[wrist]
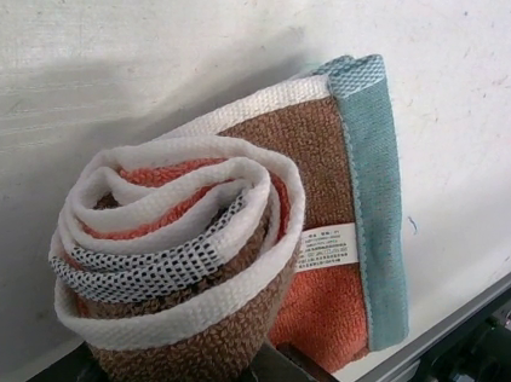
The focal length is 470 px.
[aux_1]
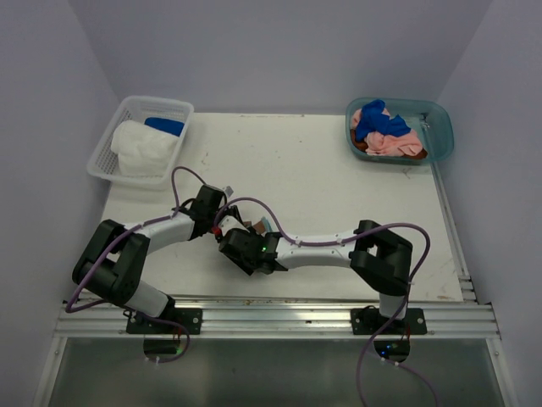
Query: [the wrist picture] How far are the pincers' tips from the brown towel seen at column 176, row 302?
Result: ~0.057 meters.
